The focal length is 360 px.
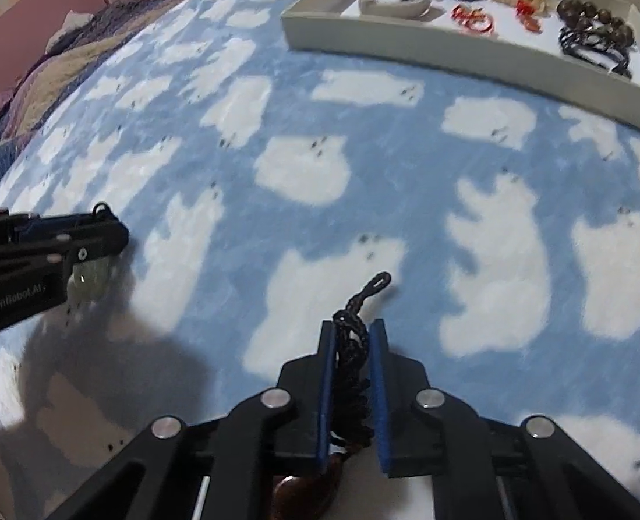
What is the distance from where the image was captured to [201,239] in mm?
180

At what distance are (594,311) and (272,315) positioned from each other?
14.3 cm

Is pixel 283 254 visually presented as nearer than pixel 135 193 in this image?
Yes

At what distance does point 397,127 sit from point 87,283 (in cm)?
20.2

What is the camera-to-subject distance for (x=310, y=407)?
3.05 inches

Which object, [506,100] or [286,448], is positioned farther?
[506,100]

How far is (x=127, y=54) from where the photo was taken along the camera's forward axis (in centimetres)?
35.5

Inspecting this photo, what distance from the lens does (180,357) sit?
0.150 m

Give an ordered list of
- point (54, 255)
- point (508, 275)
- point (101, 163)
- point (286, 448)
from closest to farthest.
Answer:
point (286, 448)
point (54, 255)
point (508, 275)
point (101, 163)

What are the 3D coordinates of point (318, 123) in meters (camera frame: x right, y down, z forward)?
(-0.002, -0.083, 0.209)

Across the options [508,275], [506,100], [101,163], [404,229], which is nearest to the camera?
[508,275]

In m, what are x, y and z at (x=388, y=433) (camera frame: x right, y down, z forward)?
(0.014, 0.037, 0.069)

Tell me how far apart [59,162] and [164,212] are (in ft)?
0.569

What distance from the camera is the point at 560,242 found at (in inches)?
5.56

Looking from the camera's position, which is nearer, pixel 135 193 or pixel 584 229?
pixel 584 229

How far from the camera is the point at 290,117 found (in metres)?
0.217

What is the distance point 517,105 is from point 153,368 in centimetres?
25.6

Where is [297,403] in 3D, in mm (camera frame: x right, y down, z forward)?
(-6, 33, 79)

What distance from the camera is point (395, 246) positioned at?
0.158 metres

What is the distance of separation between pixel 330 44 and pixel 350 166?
13.2cm

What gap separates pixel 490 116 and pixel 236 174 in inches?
6.18

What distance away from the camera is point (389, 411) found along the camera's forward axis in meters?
0.075

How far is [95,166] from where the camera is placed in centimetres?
23.7
